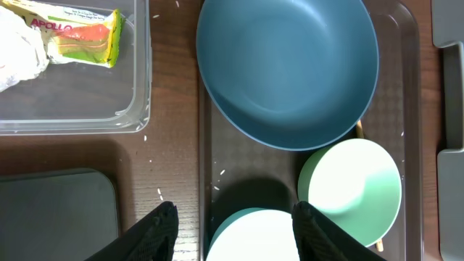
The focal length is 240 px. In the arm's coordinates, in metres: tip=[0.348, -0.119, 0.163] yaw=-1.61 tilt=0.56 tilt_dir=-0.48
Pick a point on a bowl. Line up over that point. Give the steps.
Bowl: pixel (287, 51)
Spot straight below the gripper: (192, 168)
Gap right in the image: about 0.112 m
Gap up in the image: about 0.140 m
Image right, in the arm's axes = (cos(yaw), sin(yaw)) = (cos(-1.61), sin(-1.61)) = (-0.039, -0.999)
Image up, in the arm's axes = (-sin(yaw), cos(yaw)) = (0.999, -0.039)
Move = gap right * image right + gap up * image up = 0.112 * (-0.039, -0.999) + 0.140 * (0.999, -0.039) = (0.135, -0.117) m
New position = tip + move = (0.348, -0.119) + (0.135, -0.117) = (0.483, -0.236) m
Distance to move = sqrt(0.135^2 + (-0.117)^2) = 0.179 m
Lined up to begin with (within 0.02 m)? 0.179 >= 0.02, so no
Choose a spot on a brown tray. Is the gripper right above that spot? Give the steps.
Brown tray: pixel (257, 181)
Spot straight below the gripper: (192, 168)
Gap right in the image: about 0.075 m
Gap up in the image: about -0.017 m
Image right, in the arm's axes = (cos(yaw), sin(yaw)) = (cos(-1.61), sin(-1.61)) = (-0.039, -0.999)
Image up, in the arm's axes = (-sin(yaw), cos(yaw)) = (0.999, -0.039)
Move = gap right * image right + gap up * image up = 0.075 * (-0.039, -0.999) + (-0.017) * (0.999, -0.039) = (-0.020, -0.074) m
New position = tip + move = (0.348, -0.119) + (-0.020, -0.074) = (0.328, -0.193) m
Distance to move = sqrt((-0.020)^2 + (-0.074)^2) = 0.077 m
Lined up (within 0.02 m)? 0.077 >= 0.02, so no
